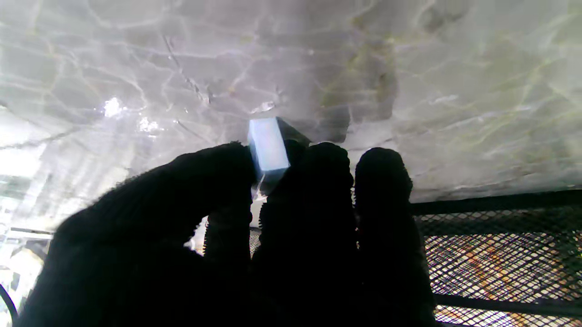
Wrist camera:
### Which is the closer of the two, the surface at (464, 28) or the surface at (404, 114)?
The surface at (464, 28)

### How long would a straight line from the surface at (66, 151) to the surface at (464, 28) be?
Approx. 7.3 inches

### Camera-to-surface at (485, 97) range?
Approx. 3.0 inches

